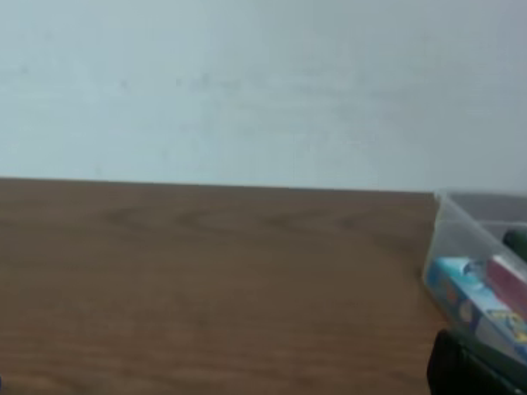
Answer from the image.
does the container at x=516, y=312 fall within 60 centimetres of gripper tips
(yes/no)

yes

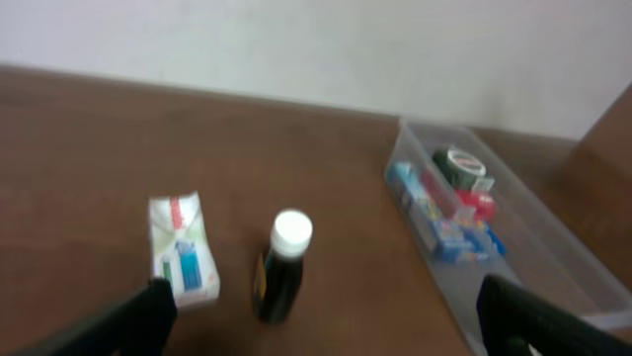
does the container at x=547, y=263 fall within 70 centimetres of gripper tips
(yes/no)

yes

